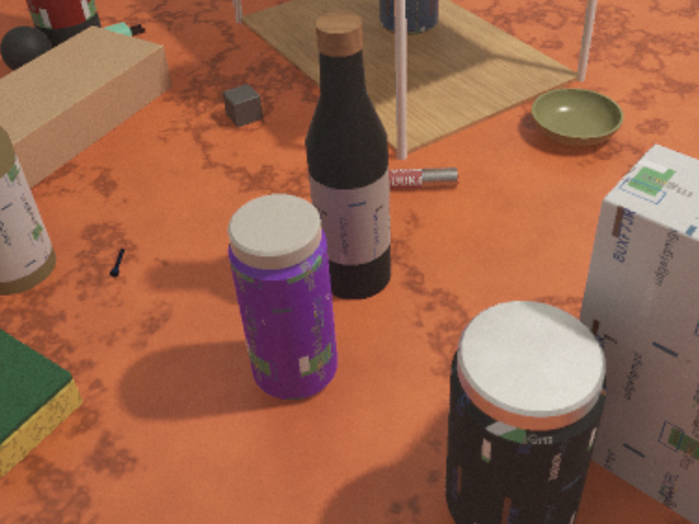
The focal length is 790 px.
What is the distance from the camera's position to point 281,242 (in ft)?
1.56

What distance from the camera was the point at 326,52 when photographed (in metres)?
0.50

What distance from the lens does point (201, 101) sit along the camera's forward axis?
0.86 m

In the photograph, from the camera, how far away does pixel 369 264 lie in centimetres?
61.4

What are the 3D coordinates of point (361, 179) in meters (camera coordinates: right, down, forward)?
(0.009, -0.059, 0.553)

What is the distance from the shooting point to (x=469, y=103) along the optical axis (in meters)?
0.82

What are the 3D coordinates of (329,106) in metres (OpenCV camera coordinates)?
(-0.013, -0.106, 0.527)

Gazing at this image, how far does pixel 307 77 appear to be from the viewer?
88.4 centimetres

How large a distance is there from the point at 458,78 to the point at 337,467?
48.6 centimetres

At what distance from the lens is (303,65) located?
35.25 inches

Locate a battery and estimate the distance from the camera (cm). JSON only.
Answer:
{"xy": [422, 177], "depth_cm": 72.1}

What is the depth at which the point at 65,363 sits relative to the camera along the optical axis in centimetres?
60.9
